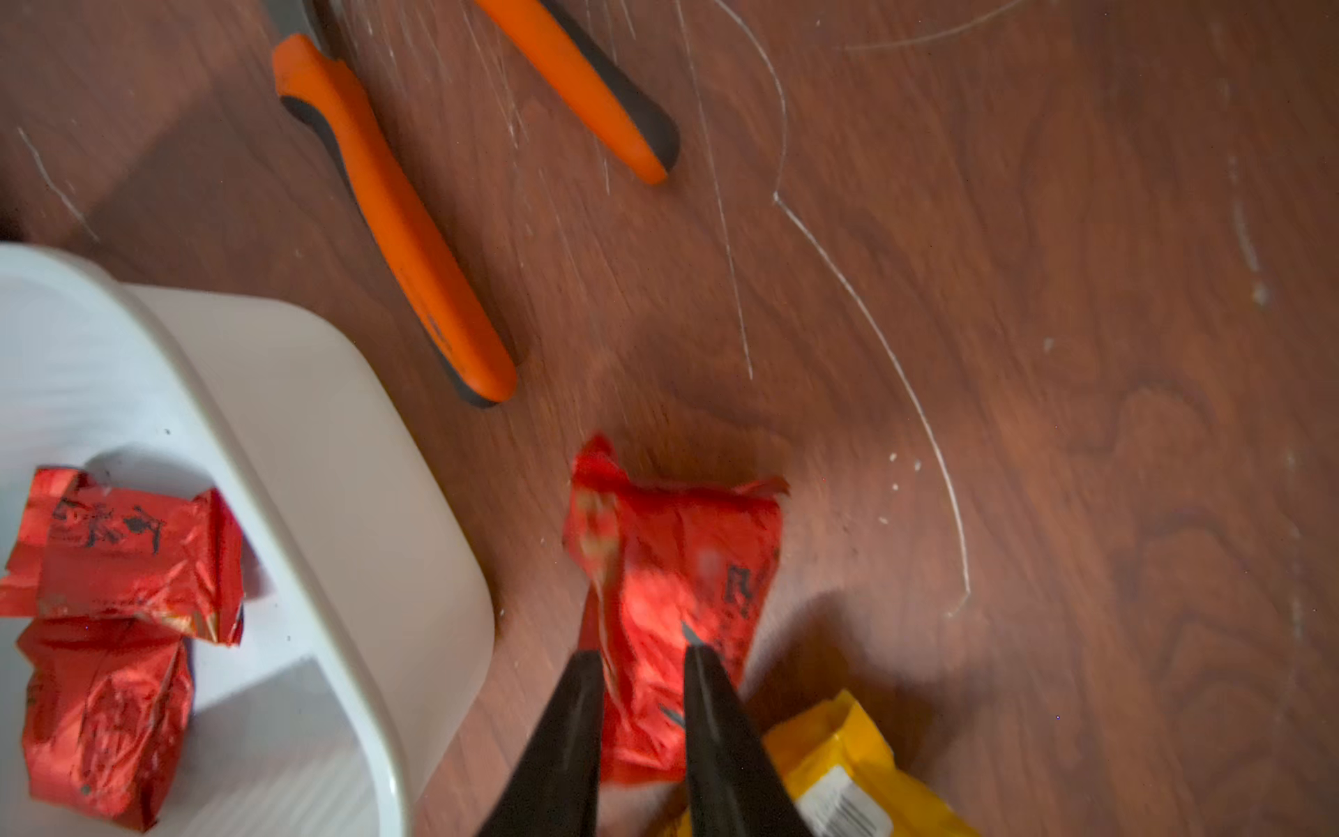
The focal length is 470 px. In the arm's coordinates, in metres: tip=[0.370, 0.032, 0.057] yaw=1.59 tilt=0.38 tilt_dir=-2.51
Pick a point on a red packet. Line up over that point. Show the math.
Red packet: pixel (674, 552)
Spot straight below the gripper: (664, 636)
Offset right in the image ≈ 0.001 m
Offset up in the image ≈ 0.020 m
Image right, in the arm's axes = (cos(yaw), sin(yaw)) = (cos(1.59), sin(1.59)) = (-0.019, 1.000)
Image up, in the arm's axes = (-sin(yaw), cos(yaw)) = (-1.000, -0.019)
Move = offset right × image right + offset up × image up = 0.001 × (-0.019, 1.000) + 0.020 × (-1.000, -0.019) = (-0.020, 0.001) m
Goal = tip + move = (0.370, 0.032) + (-0.020, 0.001) = (0.350, 0.033) m
Length of the move = √((-0.020)² + 0.001²) = 0.02002 m
Lined up to begin with (within 0.02 m)? 0.02002 ≥ 0.02, so no
